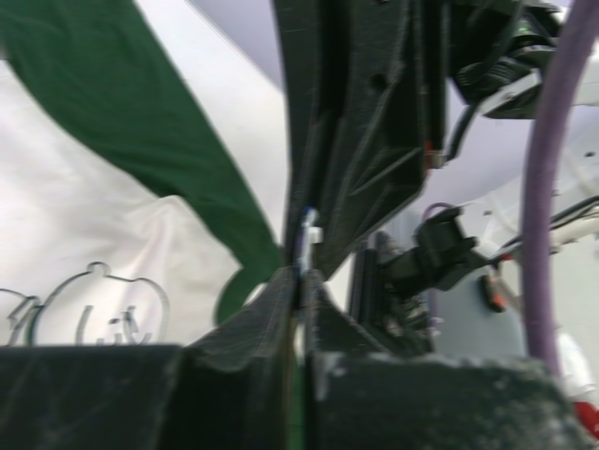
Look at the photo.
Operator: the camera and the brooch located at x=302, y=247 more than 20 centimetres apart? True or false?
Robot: false
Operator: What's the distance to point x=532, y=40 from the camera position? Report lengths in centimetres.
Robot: about 26.0 centimetres
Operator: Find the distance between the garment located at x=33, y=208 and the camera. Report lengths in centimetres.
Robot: about 29.8 centimetres
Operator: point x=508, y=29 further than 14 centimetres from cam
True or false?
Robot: true
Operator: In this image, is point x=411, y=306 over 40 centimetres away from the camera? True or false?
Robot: true
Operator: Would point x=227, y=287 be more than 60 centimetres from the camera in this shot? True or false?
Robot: false
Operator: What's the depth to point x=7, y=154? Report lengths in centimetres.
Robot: about 30.4 centimetres
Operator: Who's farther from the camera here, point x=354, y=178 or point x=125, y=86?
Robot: point x=125, y=86
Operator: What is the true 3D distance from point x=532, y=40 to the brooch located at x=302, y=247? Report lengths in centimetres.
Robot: about 22.7 centimetres
